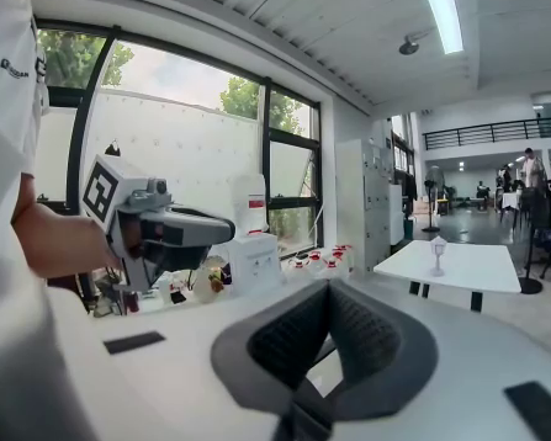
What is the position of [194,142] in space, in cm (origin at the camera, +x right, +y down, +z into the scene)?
(-79.0, -69.3, 165.6)

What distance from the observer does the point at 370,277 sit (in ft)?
7.33

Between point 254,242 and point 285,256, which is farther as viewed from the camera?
point 285,256

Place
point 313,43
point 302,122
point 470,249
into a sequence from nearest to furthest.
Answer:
point 470,249 < point 313,43 < point 302,122

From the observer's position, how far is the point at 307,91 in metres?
2.15

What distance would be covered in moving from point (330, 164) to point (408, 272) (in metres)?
1.92

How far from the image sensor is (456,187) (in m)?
3.18

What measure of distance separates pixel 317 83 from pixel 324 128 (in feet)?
2.15

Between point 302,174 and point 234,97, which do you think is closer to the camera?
point 234,97

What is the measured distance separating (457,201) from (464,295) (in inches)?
136.78

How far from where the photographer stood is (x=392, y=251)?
8.606 feet

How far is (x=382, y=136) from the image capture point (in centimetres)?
321.2

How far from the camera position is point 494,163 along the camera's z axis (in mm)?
2199

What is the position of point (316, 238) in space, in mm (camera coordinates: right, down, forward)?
(569, 265, 2631)

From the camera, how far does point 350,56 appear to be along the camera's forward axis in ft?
5.25

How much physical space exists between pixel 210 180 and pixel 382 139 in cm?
345.9

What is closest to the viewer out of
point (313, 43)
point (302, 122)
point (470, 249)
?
point (470, 249)

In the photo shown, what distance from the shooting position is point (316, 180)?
8.428 feet

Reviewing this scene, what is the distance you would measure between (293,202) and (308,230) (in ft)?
1.68

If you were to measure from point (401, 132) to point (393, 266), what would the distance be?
4.41m

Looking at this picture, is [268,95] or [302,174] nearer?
[268,95]

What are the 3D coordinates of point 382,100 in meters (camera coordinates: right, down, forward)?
(1.872, -2.195, 2.538)

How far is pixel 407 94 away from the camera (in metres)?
2.15
